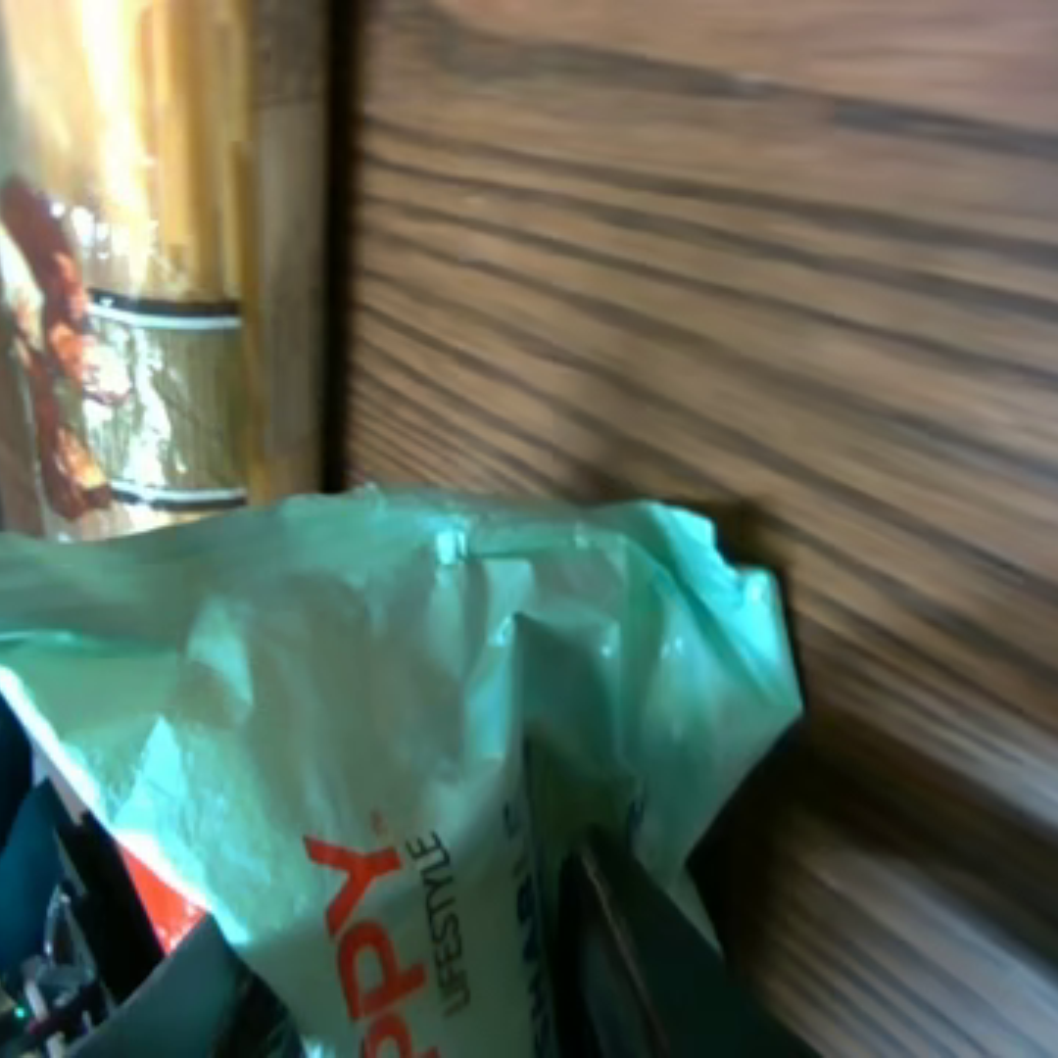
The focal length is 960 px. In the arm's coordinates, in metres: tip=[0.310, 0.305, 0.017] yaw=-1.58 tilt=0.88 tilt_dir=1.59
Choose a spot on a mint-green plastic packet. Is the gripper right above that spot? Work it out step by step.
Mint-green plastic packet: at (357, 689)
Spot straight below the gripper: (644, 754)
Gap right in the picture ≈ 0.000 m
Gap up in the picture ≈ 0.027 m
Picture right, in the arm's axes = (cos(yaw), sin(yaw)) = (cos(-1.58), sin(-1.58)) = (-0.009, -1.000)
Picture up, in the arm's axes = (-sin(yaw), cos(yaw)) = (1.000, -0.009)
Move = gap right × picture right + gap up × picture up = 0.000 × (-0.009, -1.000) + 0.027 × (1.000, -0.009) = (0.027, 0.000) m
New position = tip + move = (0.310, 0.305) + (0.027, 0.000) = (0.337, 0.305) m
Distance to move = √(0.027² + 0.000²) = 0.027 m
Lined up (within 0.02 m)? 0.027 ≥ 0.02, so no
